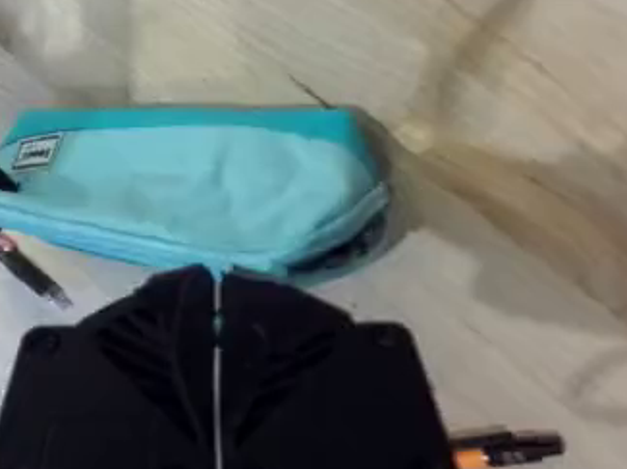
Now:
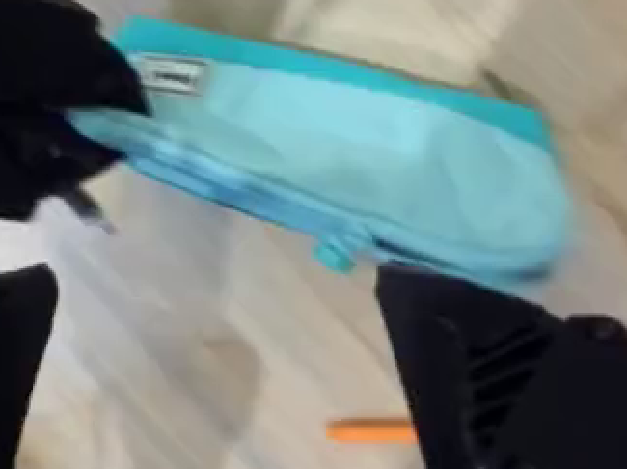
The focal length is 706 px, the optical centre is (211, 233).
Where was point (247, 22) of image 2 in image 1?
[112, 94]
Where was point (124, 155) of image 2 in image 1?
out of view
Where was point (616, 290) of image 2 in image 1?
[503, 280]
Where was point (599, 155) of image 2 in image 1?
[431, 142]
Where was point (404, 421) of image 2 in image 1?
hidden
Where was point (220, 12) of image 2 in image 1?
[91, 92]
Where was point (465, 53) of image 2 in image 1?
[282, 74]
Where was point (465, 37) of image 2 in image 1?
[277, 60]
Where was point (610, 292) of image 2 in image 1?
[499, 283]
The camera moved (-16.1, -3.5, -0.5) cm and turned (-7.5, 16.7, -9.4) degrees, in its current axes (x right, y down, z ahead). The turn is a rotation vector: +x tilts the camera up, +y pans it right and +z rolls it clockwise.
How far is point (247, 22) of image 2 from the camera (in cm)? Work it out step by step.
In image 1: (112, 94)
Lens distortion: small
With the camera's turn undone = (112, 94) rotated by (7.5, -16.7, 9.4) degrees = (-85, -57)
Disparity in x = -85 - 247 = -332 px
Pixels from centre = -85 - 211 = -296 px
Depth = (focal length · move right - pixels from centre · move ahead) / disparity = (706 · (-16.1) - (-296) · (-0.5)) / (-332) = (-11366.6 - 148) / (-332) = -11514.6 / (-332) = 34.7 cm
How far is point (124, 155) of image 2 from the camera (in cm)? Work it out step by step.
In image 1: out of view, so can't triangulate
Estimated depth ≈ 30.1 cm
